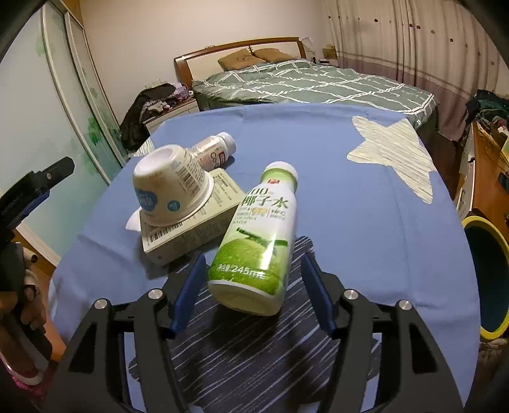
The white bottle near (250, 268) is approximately 49 mm in width.
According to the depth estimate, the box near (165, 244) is 175 mm from the camera.
